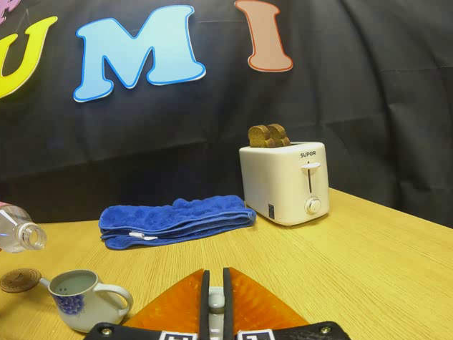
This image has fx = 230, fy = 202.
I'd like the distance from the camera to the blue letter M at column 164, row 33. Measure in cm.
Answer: 54.9
